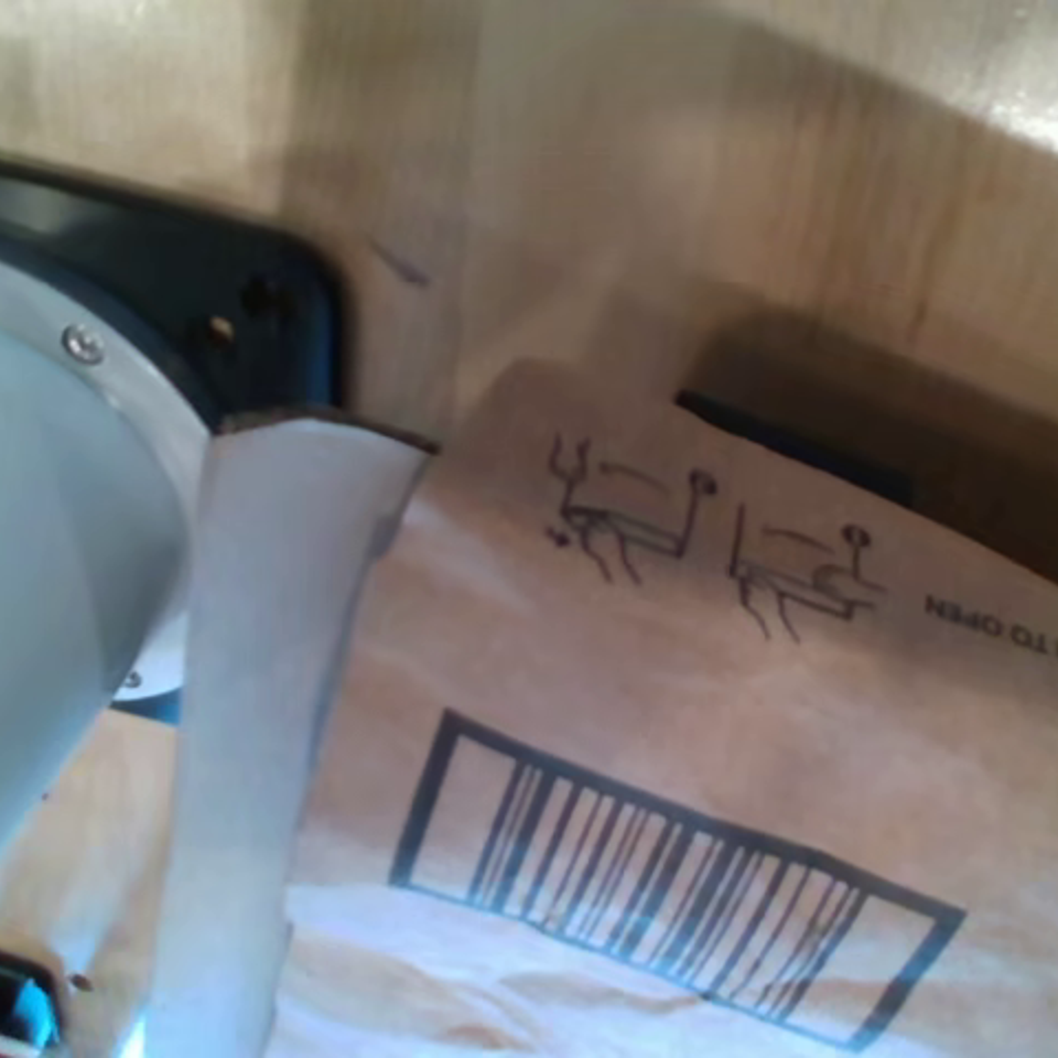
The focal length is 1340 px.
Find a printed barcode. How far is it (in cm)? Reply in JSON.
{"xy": [668, 880], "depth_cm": 18.8}
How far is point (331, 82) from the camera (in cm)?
24.2
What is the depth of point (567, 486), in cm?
17.1
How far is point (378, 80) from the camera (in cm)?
24.0
